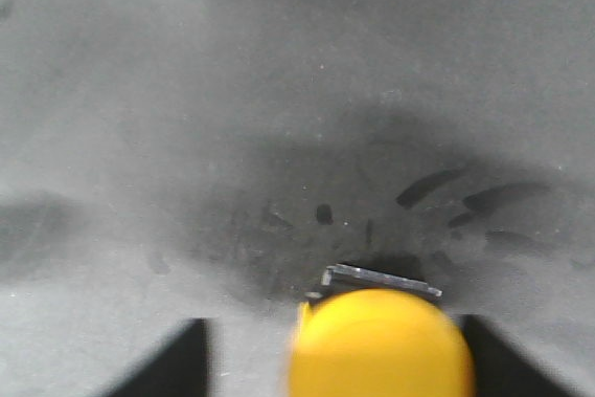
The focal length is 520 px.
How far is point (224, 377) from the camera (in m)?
0.183
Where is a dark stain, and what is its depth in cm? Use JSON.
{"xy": [426, 184], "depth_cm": 17.9}
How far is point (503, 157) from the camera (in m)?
0.178
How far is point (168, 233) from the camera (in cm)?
18.4
